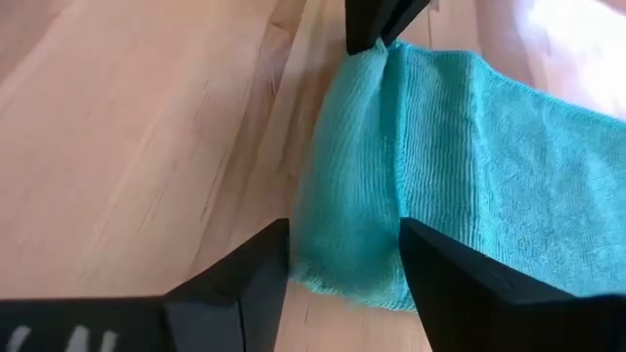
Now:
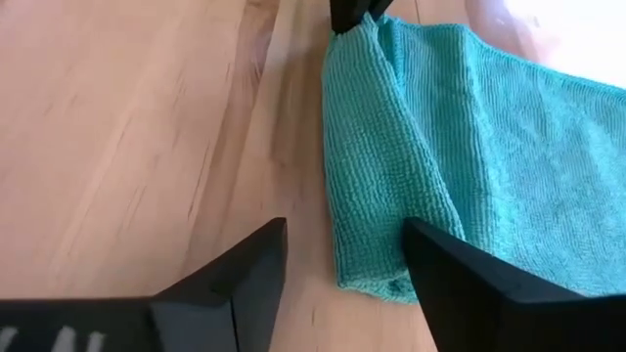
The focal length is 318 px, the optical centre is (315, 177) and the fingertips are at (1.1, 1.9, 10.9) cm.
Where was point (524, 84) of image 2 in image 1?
[529, 113]
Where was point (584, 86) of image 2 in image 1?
[589, 118]
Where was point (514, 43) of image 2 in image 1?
[525, 70]
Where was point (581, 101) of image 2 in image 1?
[585, 132]
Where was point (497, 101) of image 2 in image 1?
[499, 127]
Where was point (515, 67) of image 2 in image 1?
[522, 95]
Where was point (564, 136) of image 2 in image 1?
[564, 166]
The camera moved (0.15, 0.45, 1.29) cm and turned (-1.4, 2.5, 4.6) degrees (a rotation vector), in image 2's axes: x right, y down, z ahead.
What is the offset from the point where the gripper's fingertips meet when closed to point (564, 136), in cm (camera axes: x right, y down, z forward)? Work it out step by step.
In image 1: (564, 166)
Lens distortion: too large to triangulate
Depth by eye: about 18.1 cm
Right of the camera: about 14.4 cm
Down from the camera: about -2.4 cm
Offset = (right, down, depth) - fingertips = (14.4, -2.4, 18.1) - (1.1, 1.9, 10.9) = (13.3, -4.3, 7.2) cm
Between the fingers? no
